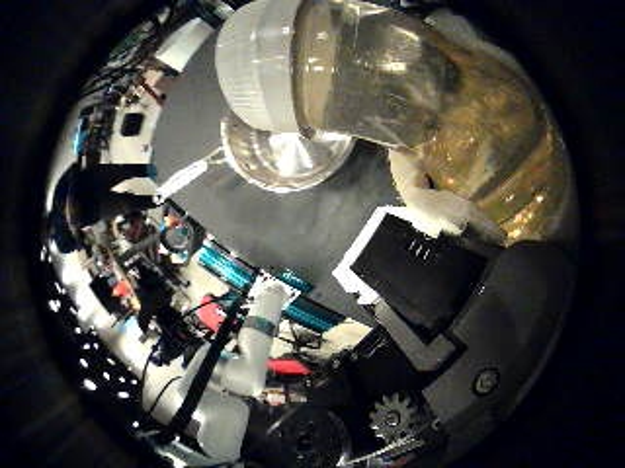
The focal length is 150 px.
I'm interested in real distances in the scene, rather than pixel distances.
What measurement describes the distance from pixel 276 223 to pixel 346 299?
0.840ft

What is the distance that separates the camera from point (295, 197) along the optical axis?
0.28m

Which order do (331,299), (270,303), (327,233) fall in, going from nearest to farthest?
1. (327,233)
2. (331,299)
3. (270,303)

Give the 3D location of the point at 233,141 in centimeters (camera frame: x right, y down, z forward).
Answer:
(-11.9, -13.8, 19.2)

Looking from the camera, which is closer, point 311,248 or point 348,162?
point 348,162

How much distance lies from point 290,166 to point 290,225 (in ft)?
0.38

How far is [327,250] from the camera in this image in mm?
312

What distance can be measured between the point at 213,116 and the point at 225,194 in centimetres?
18.0

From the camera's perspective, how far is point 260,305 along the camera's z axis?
0.43 meters

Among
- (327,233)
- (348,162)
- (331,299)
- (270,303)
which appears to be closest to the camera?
(348,162)

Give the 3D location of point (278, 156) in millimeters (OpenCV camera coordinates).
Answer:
(-57, -130, 243)

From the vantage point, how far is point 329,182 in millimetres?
263

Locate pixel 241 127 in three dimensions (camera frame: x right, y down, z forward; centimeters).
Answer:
(-11.2, -16.7, 19.8)

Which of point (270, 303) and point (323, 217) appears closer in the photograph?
point (323, 217)

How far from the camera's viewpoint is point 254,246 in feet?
1.08

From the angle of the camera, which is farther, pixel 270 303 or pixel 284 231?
pixel 270 303

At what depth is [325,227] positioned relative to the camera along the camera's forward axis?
0.964 feet

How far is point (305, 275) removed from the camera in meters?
0.34

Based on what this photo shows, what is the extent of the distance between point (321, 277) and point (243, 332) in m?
0.26

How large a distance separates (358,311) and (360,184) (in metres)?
0.33

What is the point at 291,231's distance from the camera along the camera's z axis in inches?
12.01

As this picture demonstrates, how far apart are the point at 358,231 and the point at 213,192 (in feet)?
1.06

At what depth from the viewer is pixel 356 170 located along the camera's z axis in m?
0.25
